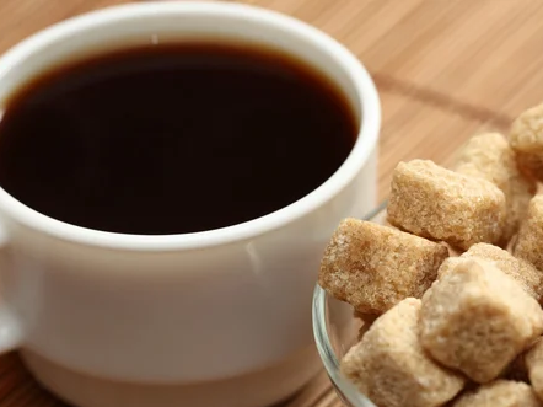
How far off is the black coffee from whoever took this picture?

From the viewpoint of this photo, the black coffee is 14.9 inches away.

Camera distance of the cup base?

The distance between the camera and the cup base comes out to 14.3 inches.

